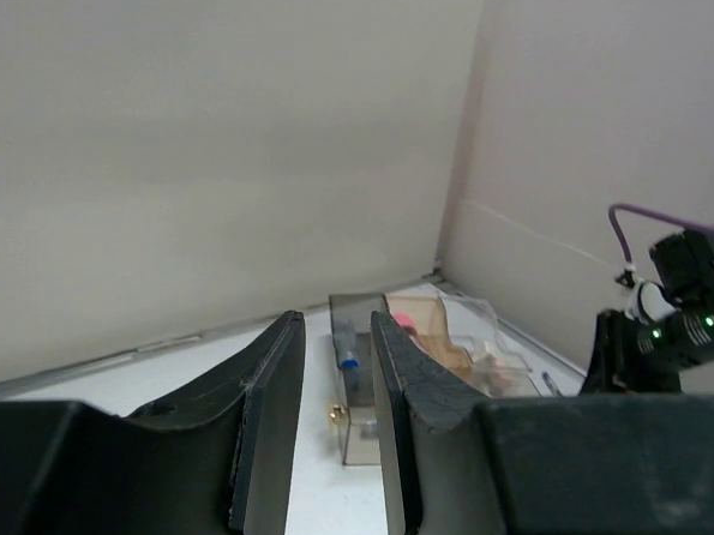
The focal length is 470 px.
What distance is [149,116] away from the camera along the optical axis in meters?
0.510

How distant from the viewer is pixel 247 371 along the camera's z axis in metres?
0.093

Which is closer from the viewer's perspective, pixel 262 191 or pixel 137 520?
pixel 137 520

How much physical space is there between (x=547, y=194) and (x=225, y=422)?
2.432 ft

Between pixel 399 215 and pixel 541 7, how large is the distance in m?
0.371

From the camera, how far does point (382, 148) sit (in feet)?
2.376

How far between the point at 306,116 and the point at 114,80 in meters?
0.235

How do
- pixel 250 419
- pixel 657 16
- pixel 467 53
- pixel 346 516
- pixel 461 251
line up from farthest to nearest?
pixel 461 251
pixel 467 53
pixel 657 16
pixel 346 516
pixel 250 419

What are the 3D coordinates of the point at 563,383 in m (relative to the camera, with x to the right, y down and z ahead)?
(0.288, 0.161, 0.652)

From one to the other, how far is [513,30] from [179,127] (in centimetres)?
51.7

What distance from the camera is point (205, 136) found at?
0.557m

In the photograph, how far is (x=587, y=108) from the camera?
64.7cm

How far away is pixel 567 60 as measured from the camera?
2.150ft

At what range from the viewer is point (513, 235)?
2.583 ft

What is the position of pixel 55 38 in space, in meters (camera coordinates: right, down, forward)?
(-0.282, -0.214, 0.435)

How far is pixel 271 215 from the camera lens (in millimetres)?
658

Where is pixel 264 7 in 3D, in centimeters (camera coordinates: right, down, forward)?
(-10.6, -29.9, 53.7)

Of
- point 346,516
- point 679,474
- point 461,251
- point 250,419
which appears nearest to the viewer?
point 679,474

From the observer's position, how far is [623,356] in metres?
0.511

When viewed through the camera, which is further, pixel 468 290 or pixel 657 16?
pixel 468 290

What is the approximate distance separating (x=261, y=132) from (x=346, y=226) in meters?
0.212

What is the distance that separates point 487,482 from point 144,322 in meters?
0.647

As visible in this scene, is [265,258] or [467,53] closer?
[265,258]
